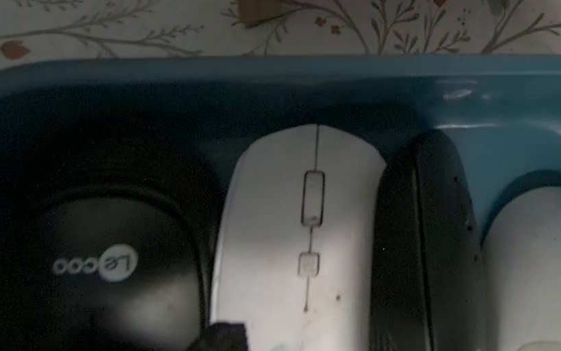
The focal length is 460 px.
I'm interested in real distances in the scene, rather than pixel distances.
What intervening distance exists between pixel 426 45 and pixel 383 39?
0.060 feet

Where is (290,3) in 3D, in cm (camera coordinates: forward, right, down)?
(17.7, 0.3, -6.2)

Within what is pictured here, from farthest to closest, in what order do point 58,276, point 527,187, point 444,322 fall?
point 527,187 → point 58,276 → point 444,322

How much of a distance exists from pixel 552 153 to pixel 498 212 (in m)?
0.035

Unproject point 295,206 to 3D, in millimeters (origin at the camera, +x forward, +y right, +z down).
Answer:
(157, 6, 9)

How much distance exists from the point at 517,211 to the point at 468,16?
3.05 inches

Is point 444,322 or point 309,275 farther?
point 309,275

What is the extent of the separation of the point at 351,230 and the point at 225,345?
6.6 cm

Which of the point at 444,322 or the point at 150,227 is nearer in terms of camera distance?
the point at 444,322

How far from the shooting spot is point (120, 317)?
0.156 metres

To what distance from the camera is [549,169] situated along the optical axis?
0.175 meters

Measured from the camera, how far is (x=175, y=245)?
6.18 inches

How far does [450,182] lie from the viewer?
0.142 m

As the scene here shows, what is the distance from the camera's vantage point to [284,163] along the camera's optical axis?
15.9cm

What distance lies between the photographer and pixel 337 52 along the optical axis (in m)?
0.178

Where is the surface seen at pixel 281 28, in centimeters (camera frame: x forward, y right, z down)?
(17.8, 0.0, -5.3)

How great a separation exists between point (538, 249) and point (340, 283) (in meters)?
0.069

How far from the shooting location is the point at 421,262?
0.444 feet

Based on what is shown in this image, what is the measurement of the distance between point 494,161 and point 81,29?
161mm

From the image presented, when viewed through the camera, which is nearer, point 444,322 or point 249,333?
point 444,322

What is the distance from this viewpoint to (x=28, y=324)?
0.156 m

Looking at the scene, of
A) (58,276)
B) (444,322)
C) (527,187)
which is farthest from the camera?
(527,187)

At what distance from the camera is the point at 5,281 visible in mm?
155
